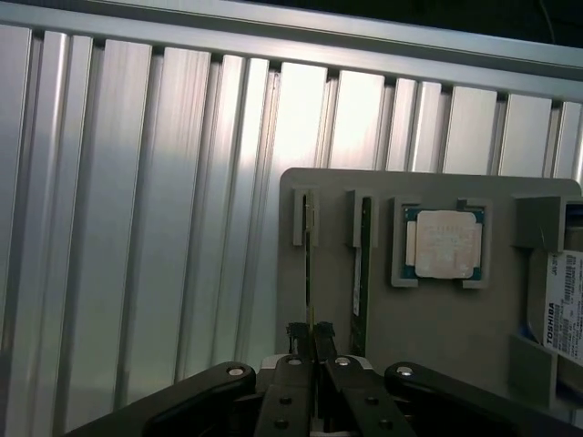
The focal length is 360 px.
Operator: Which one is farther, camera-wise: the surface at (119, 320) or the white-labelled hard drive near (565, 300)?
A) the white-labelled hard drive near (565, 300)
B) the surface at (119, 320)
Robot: B
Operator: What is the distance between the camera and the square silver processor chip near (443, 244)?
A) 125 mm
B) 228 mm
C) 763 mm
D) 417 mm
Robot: B
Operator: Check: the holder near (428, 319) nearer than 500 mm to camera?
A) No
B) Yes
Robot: B
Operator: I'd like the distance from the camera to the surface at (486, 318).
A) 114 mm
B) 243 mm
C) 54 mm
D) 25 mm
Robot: B
